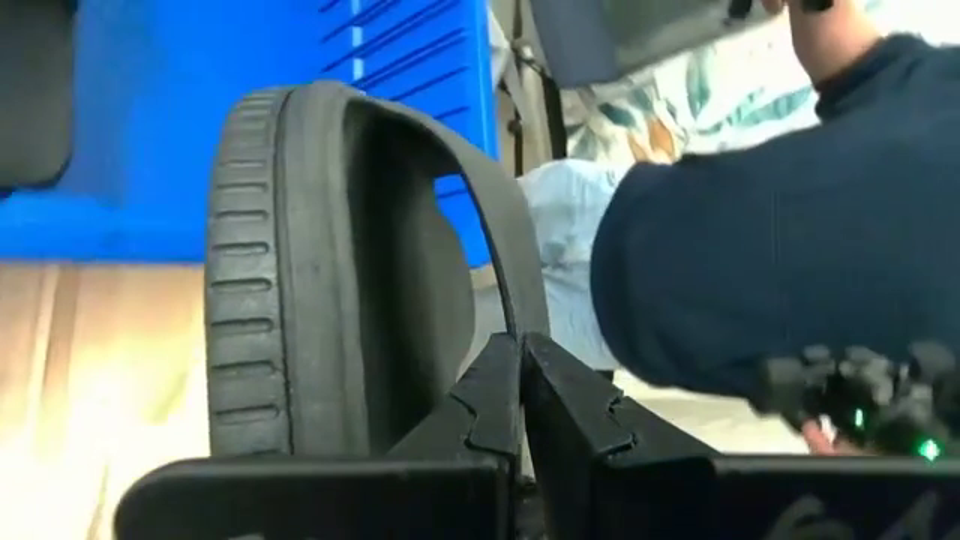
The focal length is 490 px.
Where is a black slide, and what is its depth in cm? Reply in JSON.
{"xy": [315, 389], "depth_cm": 9.3}
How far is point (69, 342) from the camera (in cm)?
32.6
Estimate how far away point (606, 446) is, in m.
0.06
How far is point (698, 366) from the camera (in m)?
0.69
